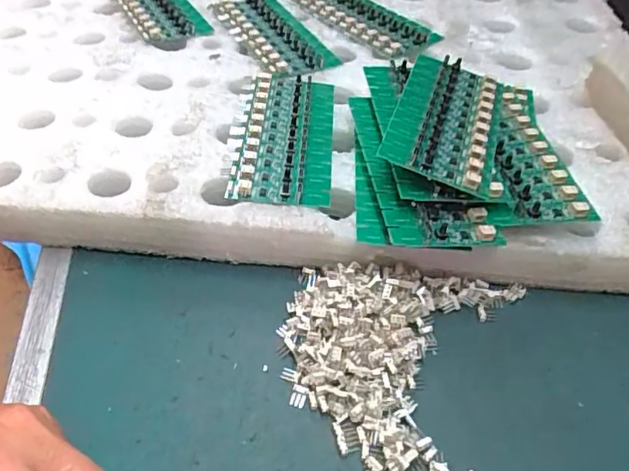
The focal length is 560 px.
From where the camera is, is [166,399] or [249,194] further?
[249,194]

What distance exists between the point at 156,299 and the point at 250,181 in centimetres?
9.0

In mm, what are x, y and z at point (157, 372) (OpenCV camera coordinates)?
(-82, 72, 281)

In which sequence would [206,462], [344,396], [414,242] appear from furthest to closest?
[414,242], [344,396], [206,462]

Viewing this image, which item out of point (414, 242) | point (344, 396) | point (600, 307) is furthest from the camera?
point (600, 307)

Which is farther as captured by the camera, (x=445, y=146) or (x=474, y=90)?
(x=474, y=90)

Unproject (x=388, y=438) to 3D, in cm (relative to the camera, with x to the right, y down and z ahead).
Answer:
(3.4, 9.5, 26.2)

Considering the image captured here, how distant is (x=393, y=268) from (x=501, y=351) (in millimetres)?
73

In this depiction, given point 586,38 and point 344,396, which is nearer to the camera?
point 344,396

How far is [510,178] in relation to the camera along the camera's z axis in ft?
1.12

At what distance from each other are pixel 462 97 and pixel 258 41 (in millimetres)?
177

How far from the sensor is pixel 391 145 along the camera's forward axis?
1.055 feet

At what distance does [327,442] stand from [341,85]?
0.28 m

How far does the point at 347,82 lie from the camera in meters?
0.44

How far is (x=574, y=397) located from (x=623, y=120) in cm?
20.2

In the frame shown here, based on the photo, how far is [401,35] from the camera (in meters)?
0.49

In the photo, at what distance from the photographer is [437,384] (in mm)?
293

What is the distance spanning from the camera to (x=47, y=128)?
1.206 ft

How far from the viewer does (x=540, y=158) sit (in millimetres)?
355

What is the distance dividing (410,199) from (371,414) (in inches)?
4.72

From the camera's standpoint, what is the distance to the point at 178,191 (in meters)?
0.33

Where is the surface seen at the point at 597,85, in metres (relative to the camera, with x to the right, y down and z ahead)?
(0.198, -0.105, 0.417)

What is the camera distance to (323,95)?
1.380 feet
